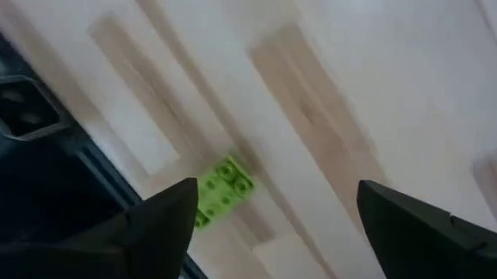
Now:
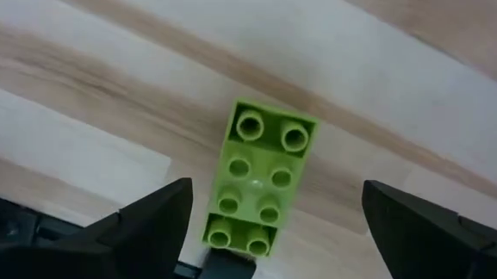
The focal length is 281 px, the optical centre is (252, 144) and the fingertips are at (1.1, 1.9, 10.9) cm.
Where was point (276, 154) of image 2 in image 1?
[230, 190]
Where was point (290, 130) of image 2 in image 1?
[241, 182]
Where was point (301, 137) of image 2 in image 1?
[245, 189]
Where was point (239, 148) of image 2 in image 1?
[215, 178]
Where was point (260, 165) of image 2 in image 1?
[220, 189]
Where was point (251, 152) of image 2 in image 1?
[220, 182]
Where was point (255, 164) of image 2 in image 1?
[218, 188]
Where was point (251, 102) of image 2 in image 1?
[232, 160]
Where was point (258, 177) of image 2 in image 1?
[216, 194]
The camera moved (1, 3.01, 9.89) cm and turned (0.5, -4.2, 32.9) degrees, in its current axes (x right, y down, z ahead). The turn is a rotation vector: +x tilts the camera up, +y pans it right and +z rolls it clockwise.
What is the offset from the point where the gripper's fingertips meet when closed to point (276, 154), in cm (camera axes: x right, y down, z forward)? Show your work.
Match in image 1: (230, 190)
Lens distortion: small
Without the rotation = (230, 190) rotated by (-0.5, 4.2, -32.9) degrees = (279, 191)
Disparity in y = 191 − 154 = 37 px
Pixels from centre = 191 − 144 = 47 px
Depth = (focal length × move down − pixels from centre × move ahead) ÷ disparity = (281 × 3.01 − 47 × 9.89) ÷ 37 = (845.81 − 464.83) ÷ 37 = 380.98 ÷ 37 = 10.3 cm
Right of the camera = (x − centre x) × depth ÷ focal length = (276 − 252) × 10.3 ÷ 281 = 0.9 cm
Down from the camera = (y − centre y) × depth ÷ focal length = (154 − 144) × 10.3 ÷ 281 = 0.4 cm
Offset = (right, down, depth) − fingertips = (0.9, 0.4, 10.3) − (1.1, 1.9, 10.9) = (-0.2, -1.5, -0.6) cm
Would the fingertips close on that exact spot? maybe
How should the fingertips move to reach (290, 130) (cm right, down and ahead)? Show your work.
Match in image 1: (241, 182)
Lens distortion: small
Without the rotation = (241, 182) rotated by (-0.5, 4.2, -32.9) degrees = (284, 179)
Disparity in y = 179 − 130 = 49 px
Pixels from centre = 179 − 144 = 35 px
Depth = (focal length × move down − pixels from centre × move ahead) ÷ disparity = (281 × 3.01 − 35 × 9.89) ÷ 49 = (845.81 − 346.15) ÷ 49 = 499.66 ÷ 49 = 10.2 cm
Right of the camera = (x − centre x) × depth ÷ focal length = (290 − 252) × 10.2 ÷ 281 = 1.4 cm
Down from the camera = (y − centre y) × depth ÷ focal length = (130 − 144) × 10.2 ÷ 281 = -0.5 cm
Offset = (right, down, depth) − fingertips = (1.4, -0.5, 10.2) − (1.1, 1.9, 10.9) = (0.3, -2.4, -0.7) cm
Would the fingertips close on that exact spot? no
